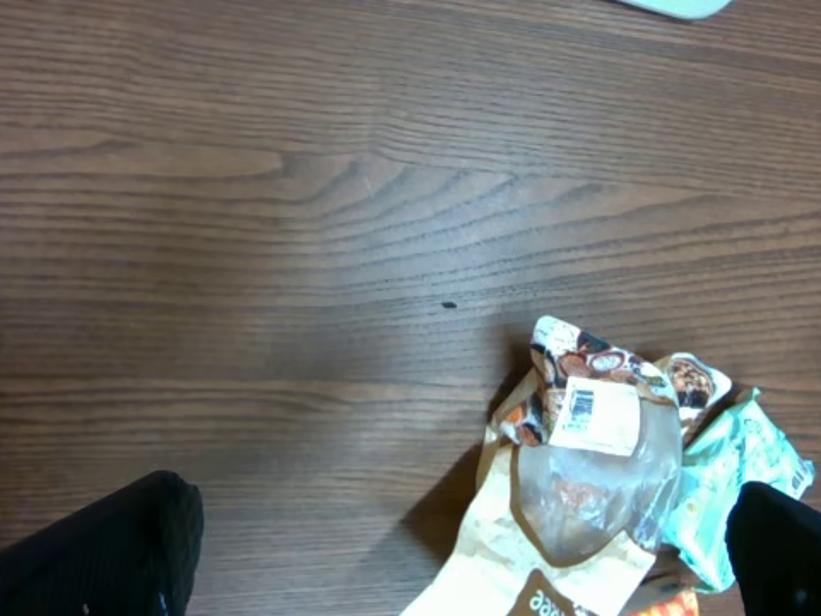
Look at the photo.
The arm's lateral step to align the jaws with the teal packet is 177 mm to the right.
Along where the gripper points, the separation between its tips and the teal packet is 203 mm.
